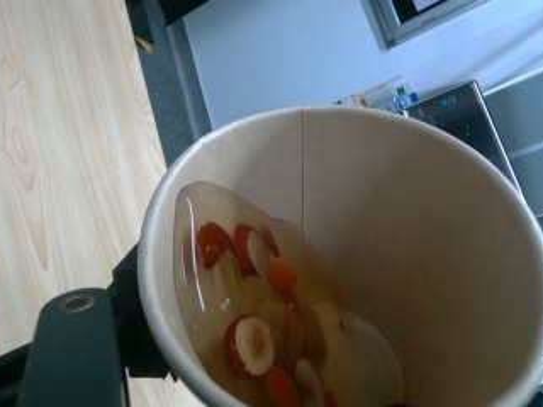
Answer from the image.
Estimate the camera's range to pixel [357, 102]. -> 1.462 m
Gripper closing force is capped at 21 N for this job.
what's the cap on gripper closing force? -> The closing force is capped at 21 N.
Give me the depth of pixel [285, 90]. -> 1.554 m
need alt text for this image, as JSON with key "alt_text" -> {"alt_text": "View into a pale cup containing clear liquid and red fruit pieces, beside a dark gripper and a light wood surface"}
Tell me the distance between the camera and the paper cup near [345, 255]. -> 0.131 m
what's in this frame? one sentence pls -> A wrist-style camera view looks down into a pale cup of liquid with red fruit pieces in it, with a light wood surface off to the left.
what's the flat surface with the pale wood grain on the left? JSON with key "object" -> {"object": "wooden tabletop"}
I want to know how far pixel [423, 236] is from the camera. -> 0.103 m
